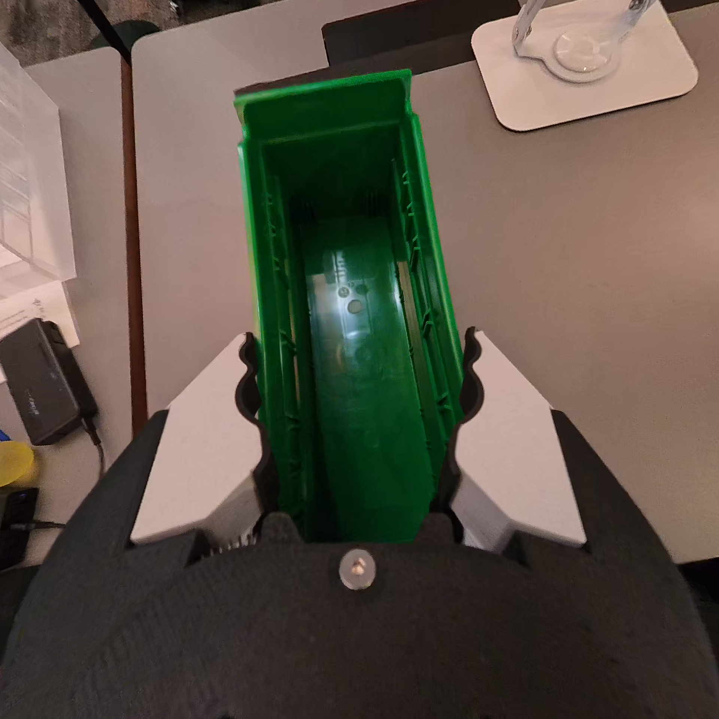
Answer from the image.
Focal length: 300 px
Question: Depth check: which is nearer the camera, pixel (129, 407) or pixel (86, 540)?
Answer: That would be pixel (86, 540).

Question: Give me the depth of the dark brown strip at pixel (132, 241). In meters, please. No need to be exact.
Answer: Close to 0.37 meters.

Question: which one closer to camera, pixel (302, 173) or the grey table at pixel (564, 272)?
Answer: Pixel (302, 173) is in front.

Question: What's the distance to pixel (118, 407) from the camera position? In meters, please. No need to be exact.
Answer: Pixel (118, 407) sits about 0.32 meters away.

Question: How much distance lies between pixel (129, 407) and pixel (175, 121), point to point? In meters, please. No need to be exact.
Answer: My estimate is 0.37 meters.

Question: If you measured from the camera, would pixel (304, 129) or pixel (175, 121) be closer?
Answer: Pixel (304, 129).

